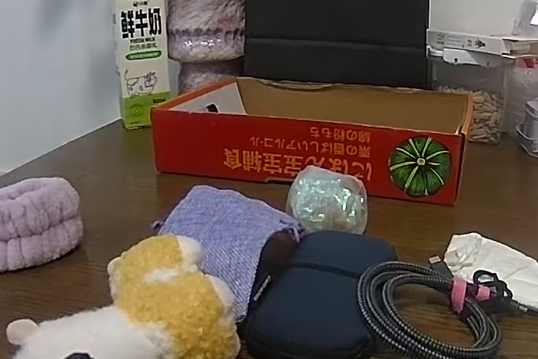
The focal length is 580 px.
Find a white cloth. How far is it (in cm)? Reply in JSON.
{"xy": [515, 273], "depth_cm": 39.0}
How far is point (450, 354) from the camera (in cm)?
29.5
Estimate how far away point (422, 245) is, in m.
0.461
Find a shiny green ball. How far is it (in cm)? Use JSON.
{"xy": [329, 197], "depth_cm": 42.5}
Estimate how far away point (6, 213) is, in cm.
39.7
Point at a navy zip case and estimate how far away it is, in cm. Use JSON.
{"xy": [317, 299], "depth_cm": 33.2}
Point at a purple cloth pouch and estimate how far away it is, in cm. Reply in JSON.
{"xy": [224, 233], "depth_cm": 37.5}
